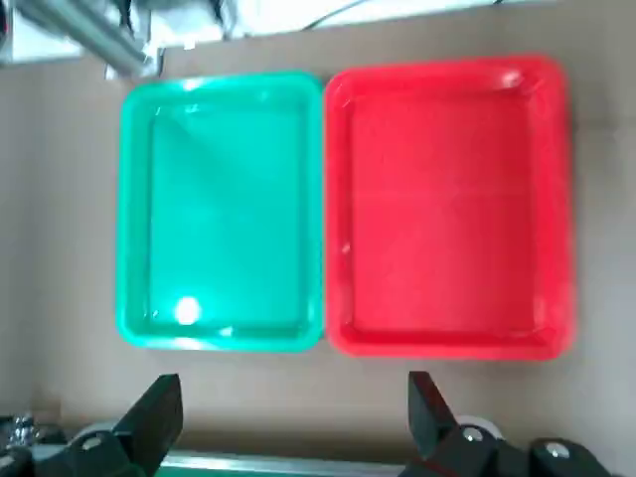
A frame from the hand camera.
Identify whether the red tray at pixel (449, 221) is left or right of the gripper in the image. right
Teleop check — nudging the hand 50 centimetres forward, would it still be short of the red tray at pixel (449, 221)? no
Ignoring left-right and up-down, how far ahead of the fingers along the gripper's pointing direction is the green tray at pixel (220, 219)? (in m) 0.344 metres
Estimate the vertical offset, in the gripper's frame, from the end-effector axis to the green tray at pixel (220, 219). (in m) up 0.042 metres
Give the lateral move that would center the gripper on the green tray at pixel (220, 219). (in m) left 0.120 metres
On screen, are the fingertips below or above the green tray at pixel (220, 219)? below
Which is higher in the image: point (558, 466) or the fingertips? the fingertips
